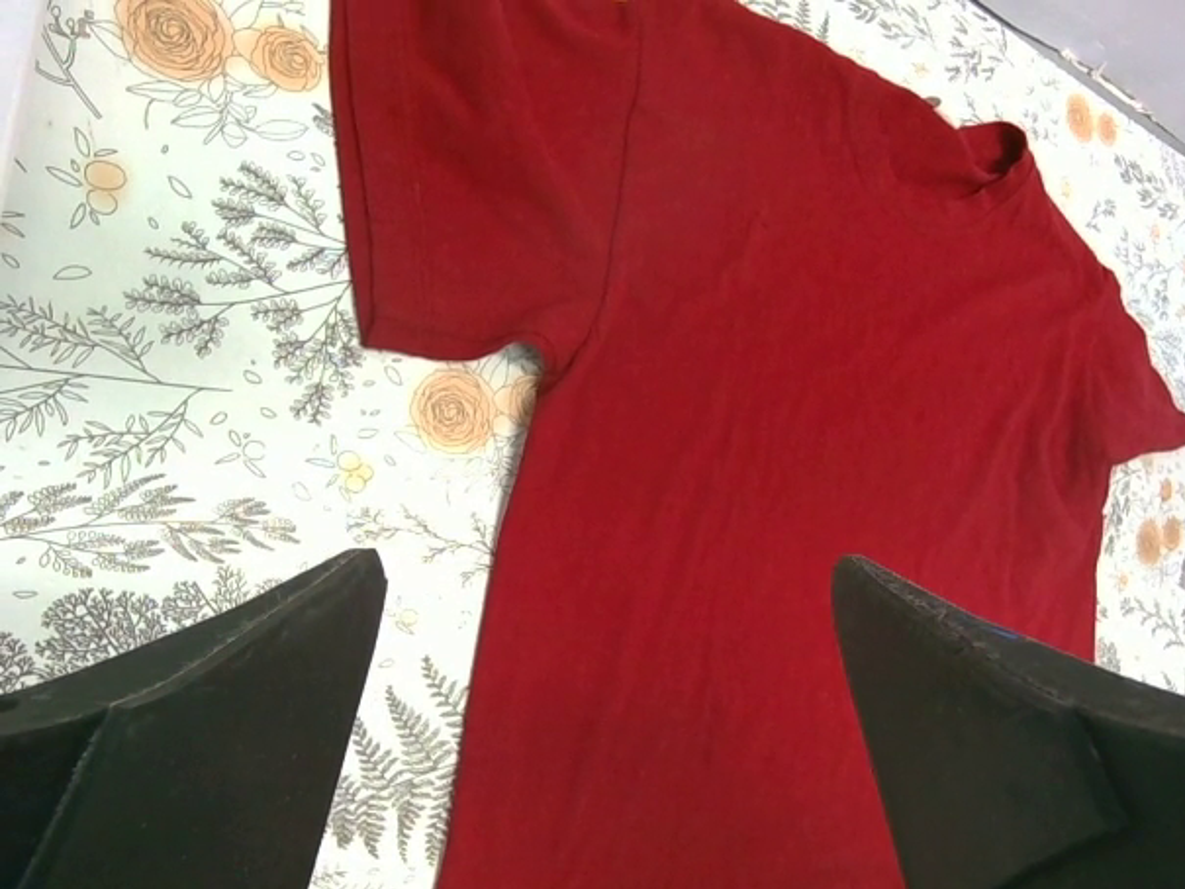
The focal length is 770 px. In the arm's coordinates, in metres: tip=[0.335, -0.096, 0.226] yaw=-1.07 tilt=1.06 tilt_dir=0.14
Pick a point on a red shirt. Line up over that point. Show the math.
Red shirt: pixel (829, 333)
Going straight down, the gripper lands at: (354, 553)
Gap right in the picture ≈ 0.271 m
Gap up in the picture ≈ 0.130 m
Picture right, in the arm's axes = (cos(yaw), sin(yaw)) = (cos(-1.07), sin(-1.07)) = (0.480, -0.877)
Picture up, in the arm's axes = (-sin(yaw), cos(yaw)) = (0.877, 0.480)
Move = gap right × picture right + gap up × picture up = 0.271 × (0.480, -0.877) + 0.130 × (0.877, 0.480) = (0.244, -0.175) m
New position = tip + move = (0.335, -0.096) + (0.244, -0.175) = (0.579, -0.271) m
Length of the move = √(0.244² + (-0.175)²) = 0.300 m
Already lined up (within 0.02 m)? 0.300 ≥ 0.02, so no
